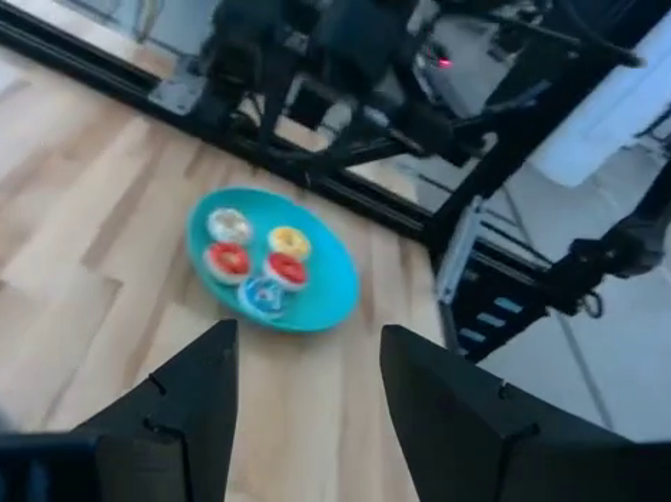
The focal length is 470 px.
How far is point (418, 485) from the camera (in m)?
0.09
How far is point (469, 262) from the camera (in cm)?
72.3
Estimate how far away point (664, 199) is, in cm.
61.5
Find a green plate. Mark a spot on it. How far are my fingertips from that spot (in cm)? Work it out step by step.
Where the fingertips would meet: pixel (317, 345), depth ≈ 11.0 cm
Green plate: pixel (331, 292), depth ≈ 52.3 cm
Forward = object depth − fingertip depth = 52.3 − 11.0 = 41.3 cm
Right of the fingertips ≈ 5.4 cm
Down from the fingertips ≈ 1.3 cm
Total distance = √(forward² + right² + down²) = √(41.3² + 5.4² + 1.3²) = 41.7 cm
